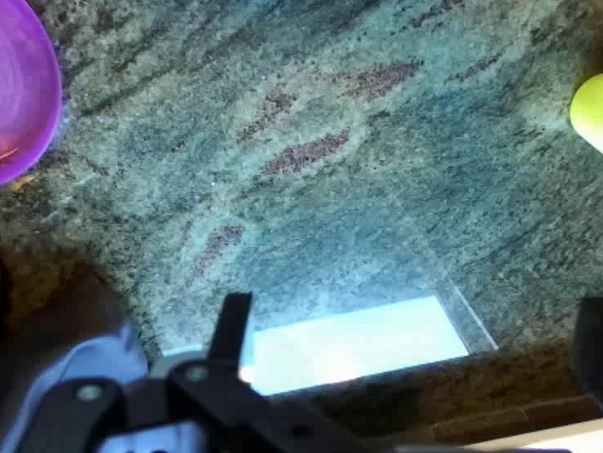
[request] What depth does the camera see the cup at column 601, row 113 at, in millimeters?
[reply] Estimated at 476 millimeters.
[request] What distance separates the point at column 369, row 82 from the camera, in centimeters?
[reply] That's 51.1 centimeters.
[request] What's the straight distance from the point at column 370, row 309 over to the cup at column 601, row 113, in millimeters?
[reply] Roughly 265 millimeters in a straight line.
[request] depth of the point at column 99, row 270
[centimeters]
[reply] Maybe 55.6 centimeters.
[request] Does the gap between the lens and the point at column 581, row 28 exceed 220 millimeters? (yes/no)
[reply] yes
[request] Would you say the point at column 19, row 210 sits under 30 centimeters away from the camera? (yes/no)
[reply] no
